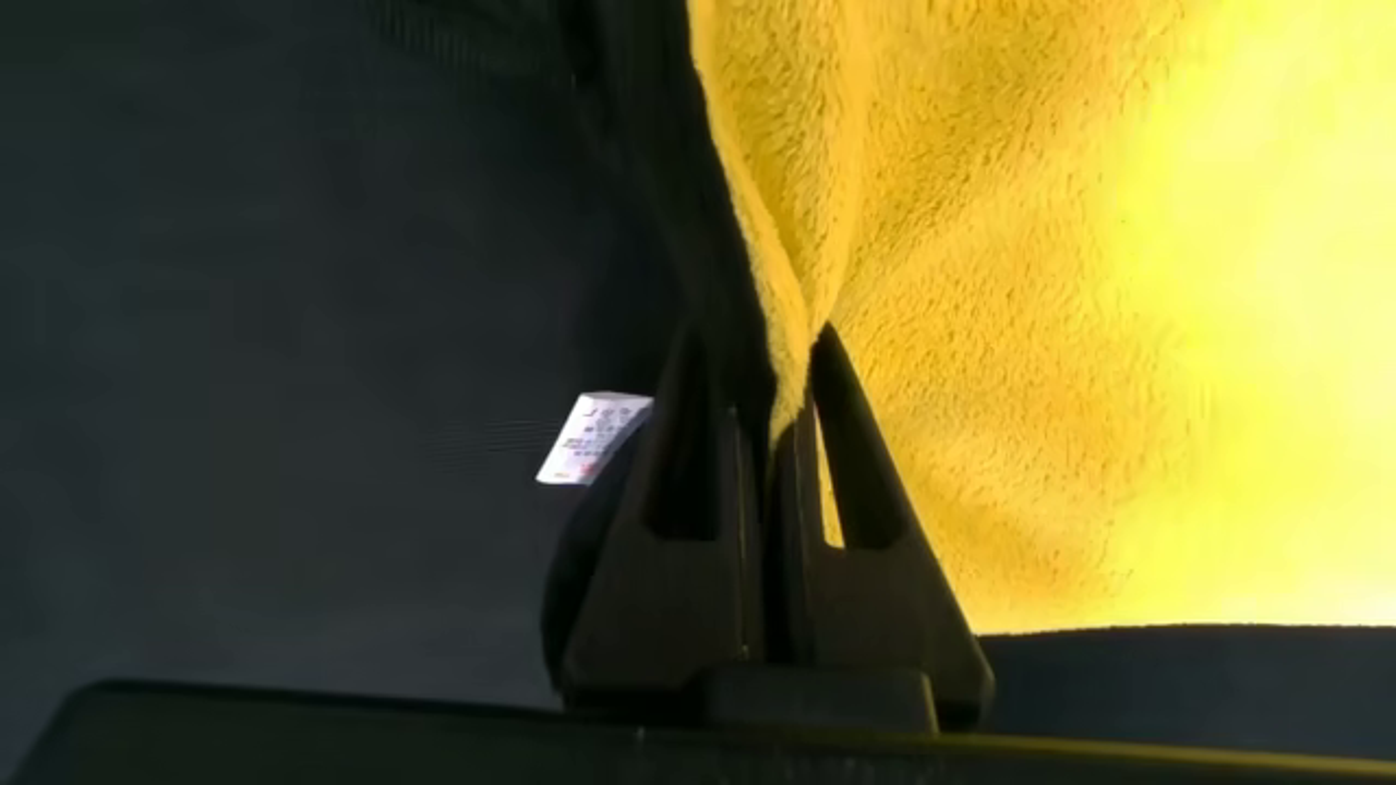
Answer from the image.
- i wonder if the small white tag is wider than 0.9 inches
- no
